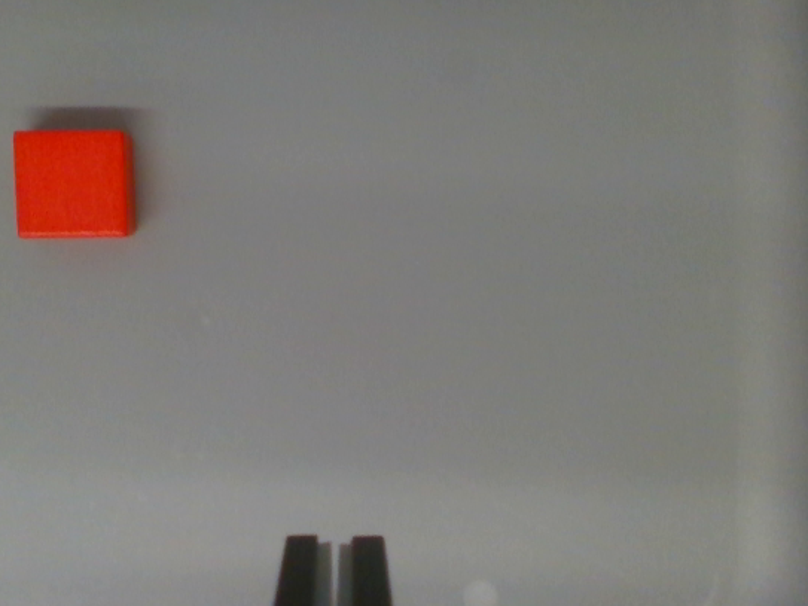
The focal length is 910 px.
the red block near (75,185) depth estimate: 376 mm
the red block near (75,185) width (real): 48 mm
